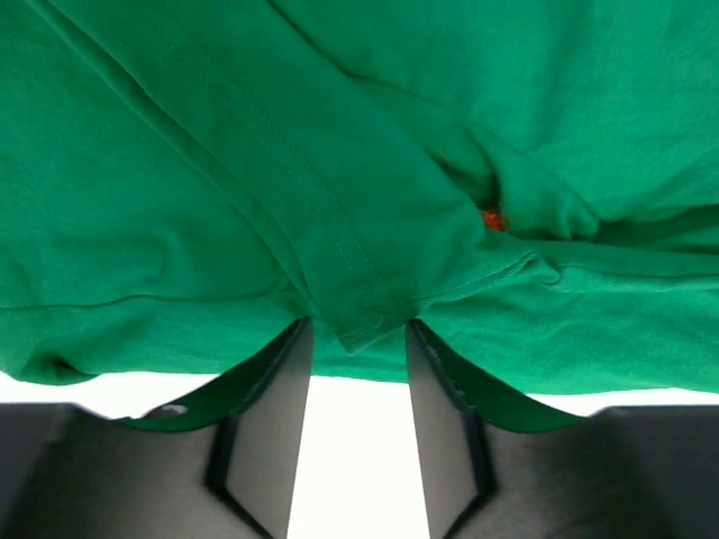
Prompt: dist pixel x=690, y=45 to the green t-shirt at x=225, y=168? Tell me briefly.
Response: Roughly 14.4 centimetres.

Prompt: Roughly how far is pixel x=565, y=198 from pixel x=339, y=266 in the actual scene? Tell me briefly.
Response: Close to 7.9 centimetres.

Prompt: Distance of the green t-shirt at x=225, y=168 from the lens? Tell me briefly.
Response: Around 14.7 centimetres.

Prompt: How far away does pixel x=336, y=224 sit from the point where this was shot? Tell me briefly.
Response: Estimated at 14.7 centimetres.

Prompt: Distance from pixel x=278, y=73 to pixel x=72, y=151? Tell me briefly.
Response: About 7.3 centimetres.

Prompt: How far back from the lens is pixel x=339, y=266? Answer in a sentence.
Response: It's about 14.7 centimetres away.

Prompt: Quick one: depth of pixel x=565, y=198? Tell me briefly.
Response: Depth: 14.6 centimetres.

